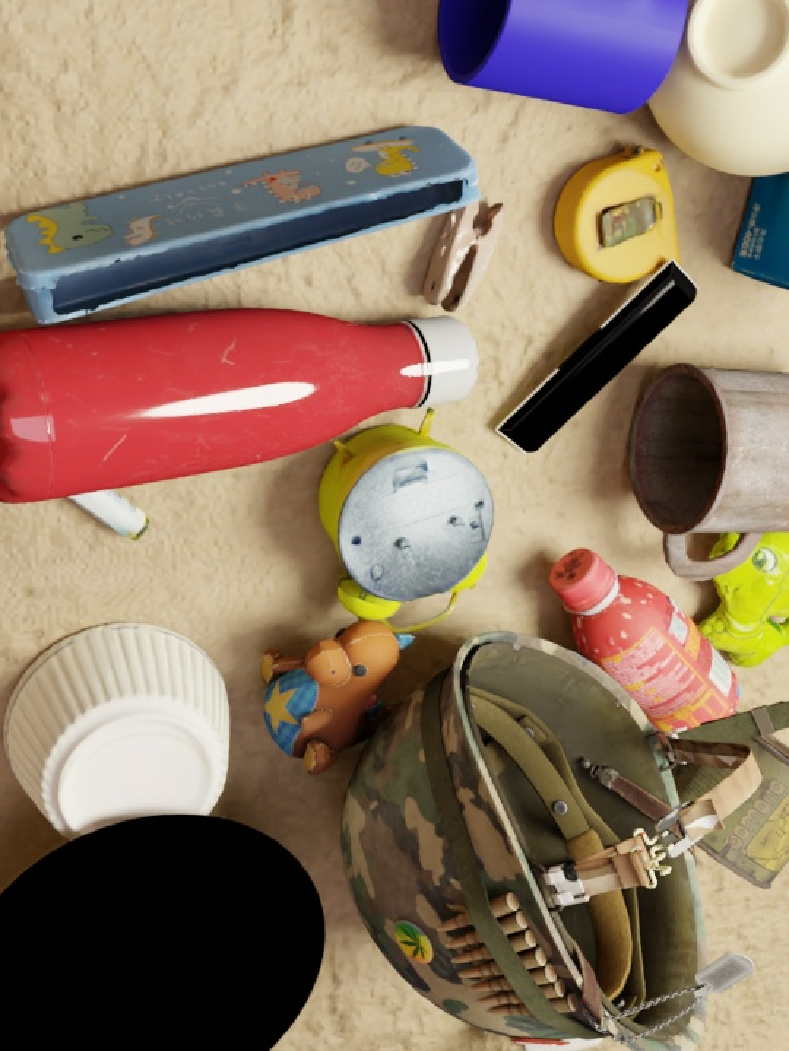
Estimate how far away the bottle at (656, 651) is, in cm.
75.8
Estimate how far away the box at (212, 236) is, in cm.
58.8
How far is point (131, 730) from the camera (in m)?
0.64
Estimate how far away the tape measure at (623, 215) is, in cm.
67.3
